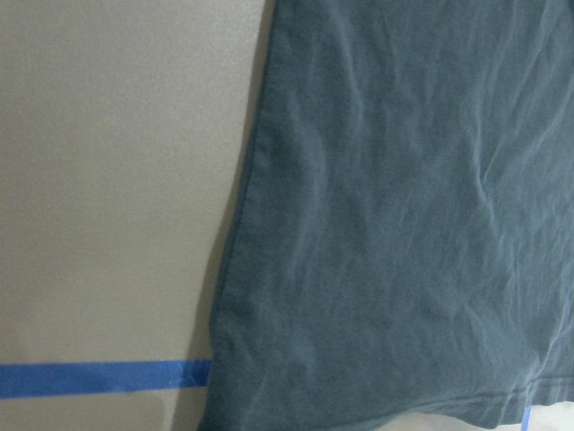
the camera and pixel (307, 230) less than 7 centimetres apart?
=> Nope
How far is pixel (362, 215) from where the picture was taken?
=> About 18.3 centimetres
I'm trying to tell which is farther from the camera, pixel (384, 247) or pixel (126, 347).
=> Pixel (384, 247)
